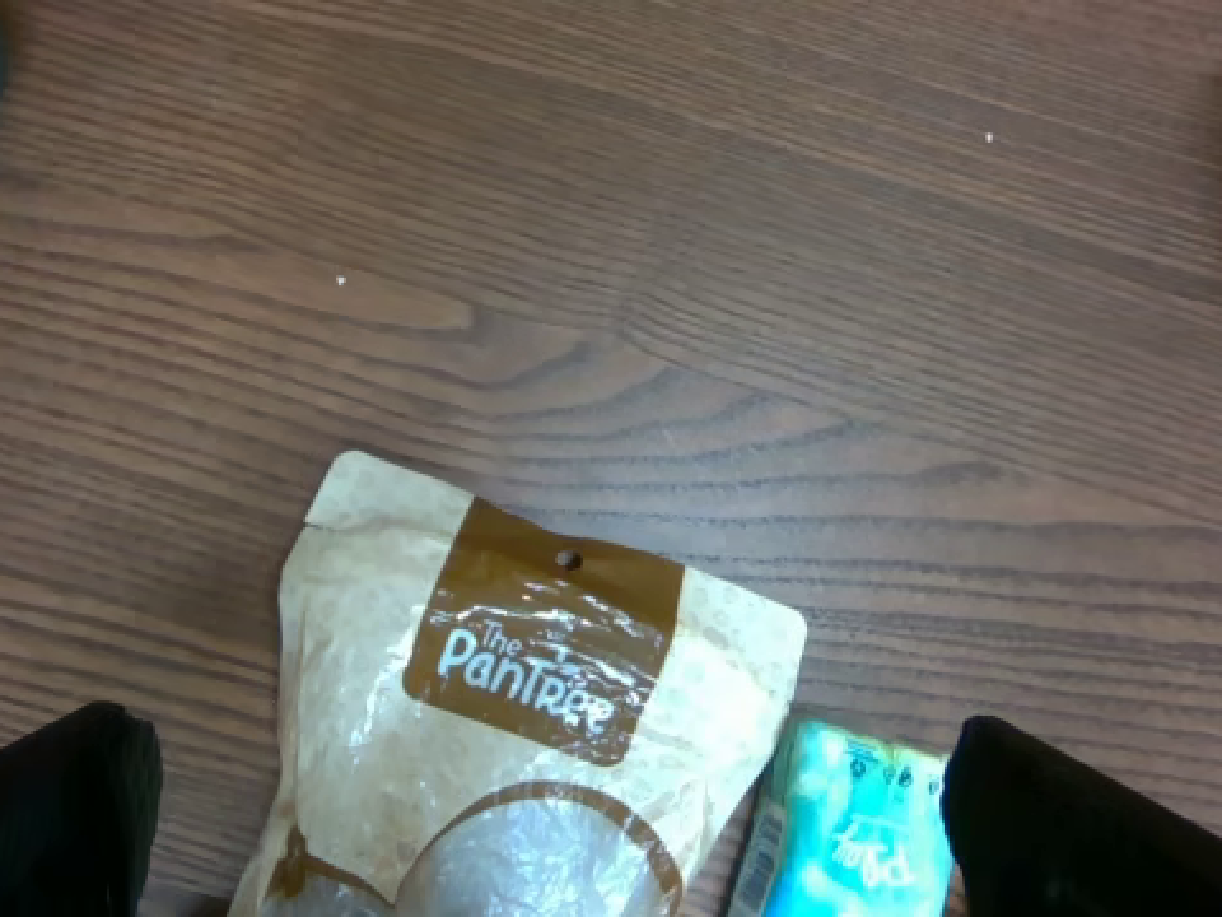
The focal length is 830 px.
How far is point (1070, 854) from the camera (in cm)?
7.4
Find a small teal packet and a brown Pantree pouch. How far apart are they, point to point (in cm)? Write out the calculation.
Small teal packet: pixel (851, 857), depth ≈ 22.9 cm
Brown Pantree pouch: pixel (538, 678), depth ≈ 23.0 cm
Offset across the image ≈ 10.1 cm
Depth offset = 23.0 − 22.9 = 0.1 cm
Distance = √(offset across the image² + depth offset²) = √(10.1² + 0.1²) = 10.1 cm
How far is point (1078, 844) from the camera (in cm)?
7.3
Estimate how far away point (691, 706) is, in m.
0.24
